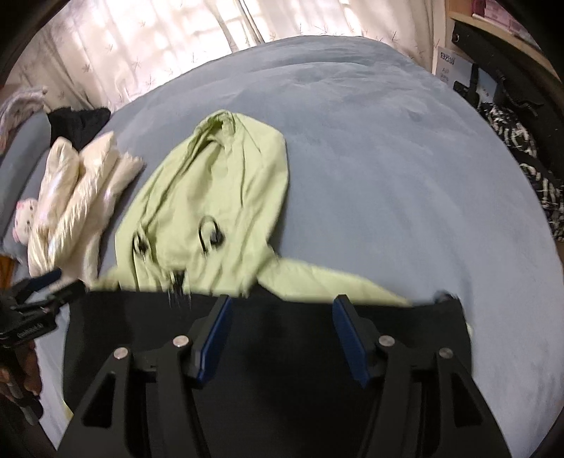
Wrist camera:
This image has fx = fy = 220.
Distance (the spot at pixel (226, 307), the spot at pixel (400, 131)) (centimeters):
31.2
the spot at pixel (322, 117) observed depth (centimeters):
28.6
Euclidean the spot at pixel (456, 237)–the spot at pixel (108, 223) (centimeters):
50.0
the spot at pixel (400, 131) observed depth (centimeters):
24.7
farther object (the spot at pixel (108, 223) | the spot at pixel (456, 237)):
spot at pixel (108, 223)
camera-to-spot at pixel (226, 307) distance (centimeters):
9.7
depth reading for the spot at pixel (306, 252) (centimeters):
19.8
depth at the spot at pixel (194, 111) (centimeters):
39.3
